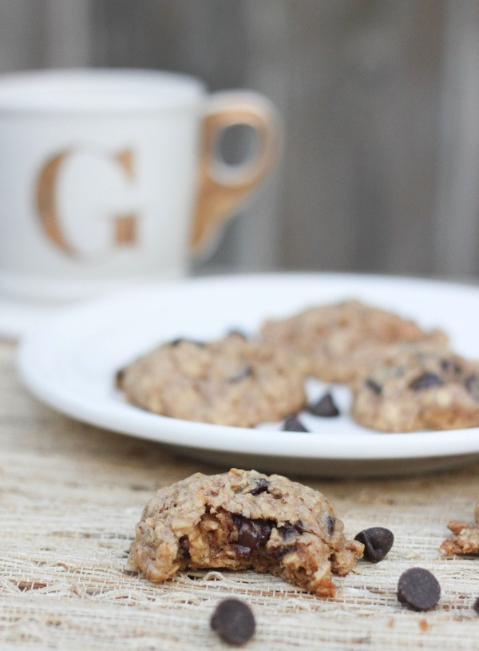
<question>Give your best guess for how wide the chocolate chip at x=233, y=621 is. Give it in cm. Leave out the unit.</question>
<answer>0.9</answer>
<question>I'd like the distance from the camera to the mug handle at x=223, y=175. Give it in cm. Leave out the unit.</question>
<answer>56.9</answer>
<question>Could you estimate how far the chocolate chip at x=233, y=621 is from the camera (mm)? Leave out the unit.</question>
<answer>326</answer>
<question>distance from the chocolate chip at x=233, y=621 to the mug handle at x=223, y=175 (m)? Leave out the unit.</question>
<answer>0.274</answer>
